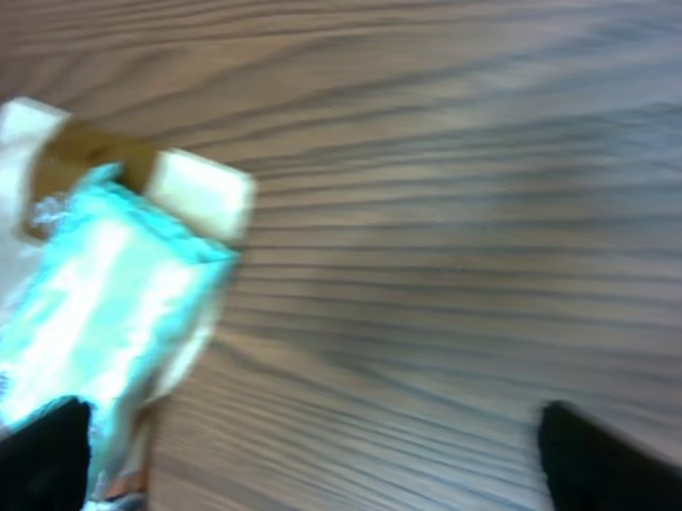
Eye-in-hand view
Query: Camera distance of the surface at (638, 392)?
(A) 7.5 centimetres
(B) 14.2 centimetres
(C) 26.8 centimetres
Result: B
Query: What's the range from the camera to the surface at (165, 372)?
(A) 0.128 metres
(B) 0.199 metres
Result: B
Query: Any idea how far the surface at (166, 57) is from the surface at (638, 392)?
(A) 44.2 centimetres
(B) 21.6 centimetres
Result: B
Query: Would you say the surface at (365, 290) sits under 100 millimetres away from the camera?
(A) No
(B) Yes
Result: A
